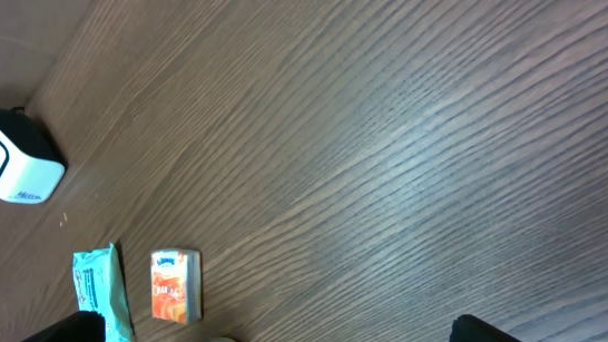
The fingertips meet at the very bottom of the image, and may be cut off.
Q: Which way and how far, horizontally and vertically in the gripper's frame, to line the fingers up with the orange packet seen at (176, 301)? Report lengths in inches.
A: left 4.3 in and down 7.3 in
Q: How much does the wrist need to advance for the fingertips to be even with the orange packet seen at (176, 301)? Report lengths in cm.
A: about 23.0 cm
